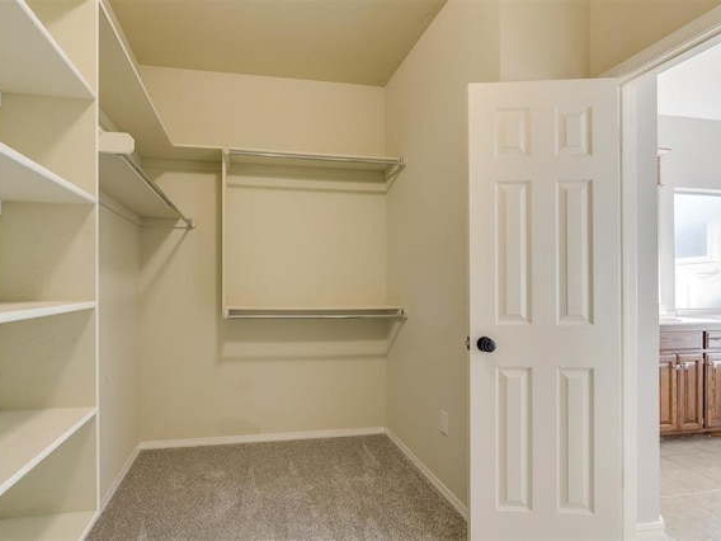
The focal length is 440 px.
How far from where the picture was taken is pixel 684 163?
397cm

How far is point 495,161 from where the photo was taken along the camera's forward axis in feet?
6.06

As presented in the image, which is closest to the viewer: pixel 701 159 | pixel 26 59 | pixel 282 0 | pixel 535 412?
pixel 26 59

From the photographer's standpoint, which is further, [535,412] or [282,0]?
[282,0]

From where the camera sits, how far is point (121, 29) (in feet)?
8.34

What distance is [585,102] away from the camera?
72.0 inches

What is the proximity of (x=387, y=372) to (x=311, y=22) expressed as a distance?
244 cm

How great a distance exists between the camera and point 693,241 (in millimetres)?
4064

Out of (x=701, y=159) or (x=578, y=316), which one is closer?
(x=578, y=316)

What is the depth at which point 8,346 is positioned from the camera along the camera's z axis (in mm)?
1213

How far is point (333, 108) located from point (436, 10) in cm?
112

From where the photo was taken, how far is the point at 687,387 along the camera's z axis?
3344 mm

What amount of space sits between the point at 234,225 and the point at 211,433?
4.93 ft

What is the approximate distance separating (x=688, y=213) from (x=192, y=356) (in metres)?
4.49

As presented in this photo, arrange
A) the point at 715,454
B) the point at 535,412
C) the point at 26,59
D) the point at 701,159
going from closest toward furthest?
the point at 26,59 → the point at 535,412 → the point at 715,454 → the point at 701,159

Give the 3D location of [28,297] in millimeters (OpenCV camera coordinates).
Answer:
(-938, 77, 1220)

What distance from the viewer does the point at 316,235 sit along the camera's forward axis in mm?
3304

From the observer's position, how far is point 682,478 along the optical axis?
270 centimetres

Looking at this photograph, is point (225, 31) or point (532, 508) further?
point (225, 31)

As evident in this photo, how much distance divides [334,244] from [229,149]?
40.5 inches

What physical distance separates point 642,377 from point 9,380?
2.38m

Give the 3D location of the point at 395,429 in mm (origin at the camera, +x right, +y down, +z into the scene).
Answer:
(251, 1154, 3155)

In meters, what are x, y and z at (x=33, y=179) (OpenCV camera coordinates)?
(-0.76, -0.21, 1.00)
